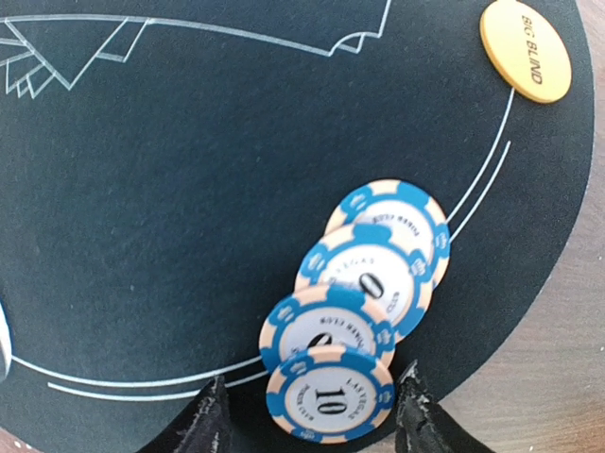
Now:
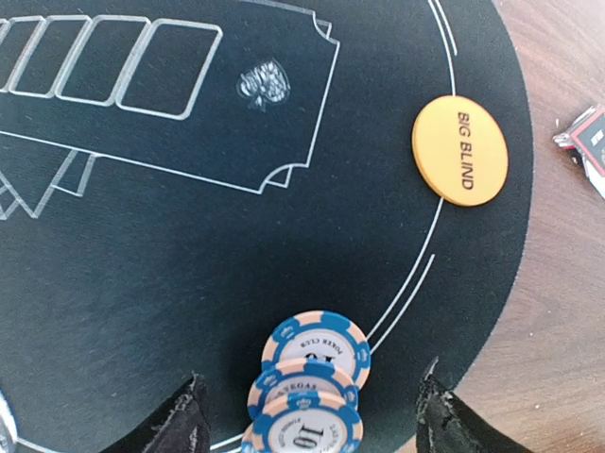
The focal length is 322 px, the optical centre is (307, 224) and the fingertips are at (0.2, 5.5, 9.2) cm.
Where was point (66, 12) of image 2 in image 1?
out of view
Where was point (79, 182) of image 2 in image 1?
[127, 50]
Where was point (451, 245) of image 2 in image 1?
[525, 137]
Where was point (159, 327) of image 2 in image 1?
[201, 194]
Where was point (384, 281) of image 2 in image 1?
[462, 159]
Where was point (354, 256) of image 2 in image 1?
[431, 127]
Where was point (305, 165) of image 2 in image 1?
[377, 35]
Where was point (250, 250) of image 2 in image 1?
[319, 109]
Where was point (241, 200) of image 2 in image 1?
[309, 60]
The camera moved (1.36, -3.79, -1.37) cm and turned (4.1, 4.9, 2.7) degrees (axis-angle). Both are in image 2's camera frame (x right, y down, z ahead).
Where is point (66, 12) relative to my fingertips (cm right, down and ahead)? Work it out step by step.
Same point in image 1: out of view, so can't triangulate
Depth by eye ≈ 10.6 cm
Right of the camera ≈ -12.3 cm
Down from the camera ≈ -10.8 cm
Offset = (right, down, depth) - fingertips = (-12.3, -10.8, 10.6) - (0.2, 5.5, 9.2) = (-12.5, -16.3, 1.4) cm
Would the fingertips close on that exact spot? no
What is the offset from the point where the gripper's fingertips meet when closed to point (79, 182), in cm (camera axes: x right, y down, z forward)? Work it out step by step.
Same point in image 1: (127, 50)
Lens distortion: too large to triangulate
Depth by eye ≈ 10.4 cm
Right of the camera ≈ -9.0 cm
Down from the camera ≈ -1.6 cm
Offset = (right, down, depth) - fingertips = (-9.0, -1.6, 10.4) - (0.2, 5.5, 9.2) = (-9.2, -7.1, 1.2) cm
Would the fingertips close on that exact spot? no
